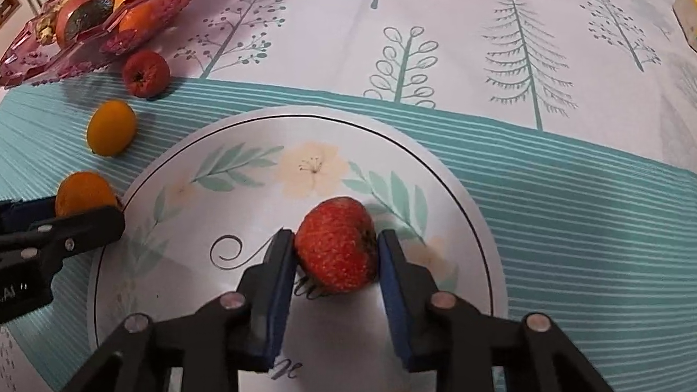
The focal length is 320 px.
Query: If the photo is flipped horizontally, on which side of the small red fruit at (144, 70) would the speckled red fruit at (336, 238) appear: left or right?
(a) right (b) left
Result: (b) left
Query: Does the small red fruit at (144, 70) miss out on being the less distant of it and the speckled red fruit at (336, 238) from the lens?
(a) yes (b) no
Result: (a) yes
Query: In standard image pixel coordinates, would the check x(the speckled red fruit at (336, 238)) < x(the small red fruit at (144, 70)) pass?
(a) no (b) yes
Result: (a) no
